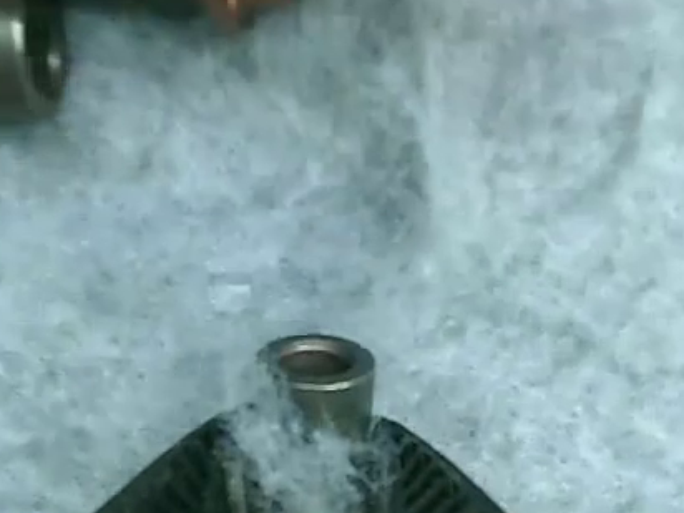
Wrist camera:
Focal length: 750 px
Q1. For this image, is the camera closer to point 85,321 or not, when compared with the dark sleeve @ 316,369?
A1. no

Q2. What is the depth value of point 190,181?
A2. 11.9 cm

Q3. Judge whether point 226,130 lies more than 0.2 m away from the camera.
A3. no

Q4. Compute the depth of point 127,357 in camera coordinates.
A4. 12.9 cm

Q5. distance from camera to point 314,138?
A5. 11.5 cm

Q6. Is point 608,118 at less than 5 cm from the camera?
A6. no

